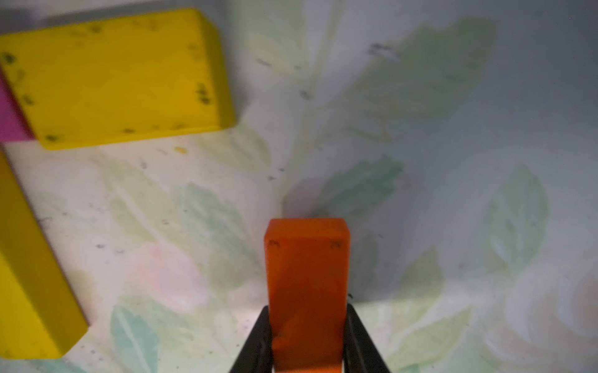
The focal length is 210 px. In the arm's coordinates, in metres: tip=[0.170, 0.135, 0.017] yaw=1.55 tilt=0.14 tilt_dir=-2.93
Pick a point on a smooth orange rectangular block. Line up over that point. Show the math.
Smooth orange rectangular block: pixel (307, 268)
Where the gripper would land: (301, 310)
Gap right in the image ~ 0.002 m
Gap up in the image ~ 0.034 m
Image right, in the arm's axes = (cos(yaw), sin(yaw)) = (cos(1.55), sin(1.55)) = (0.021, 1.000)
Image up, in the arm's axes = (-sin(yaw), cos(yaw)) = (-1.000, 0.021)
Move = gap right * image right + gap up * image up = 0.002 * (0.021, 1.000) + 0.034 * (-1.000, 0.021) = (-0.034, 0.003) m
New position = tip + move = (0.170, 0.135) + (-0.034, 0.003) = (0.136, 0.138) m
Length of the move = sqrt((-0.034)**2 + 0.003**2) = 0.034 m
Already lined up (within 0.02 m)? 0.034 >= 0.02, so no
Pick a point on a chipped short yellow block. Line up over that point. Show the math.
Chipped short yellow block: pixel (113, 77)
Where the gripper would land: (301, 310)
Gap right in the image ~ -0.054 m
Gap up in the image ~ 0.088 m
Image right, in the arm's axes = (cos(yaw), sin(yaw)) = (cos(1.55), sin(1.55)) = (0.021, 1.000)
Image up, in the arm's axes = (-sin(yaw), cos(yaw)) = (-1.000, 0.021)
Move = gap right * image right + gap up * image up = -0.054 * (0.021, 1.000) + 0.088 * (-1.000, 0.021) = (-0.089, -0.052) m
New position = tip + move = (0.170, 0.135) + (-0.089, -0.052) = (0.081, 0.083) m
Length of the move = sqrt((-0.089)**2 + (-0.052)**2) = 0.103 m
Already lined up (within 0.02 m)? 0.103 >= 0.02, so no
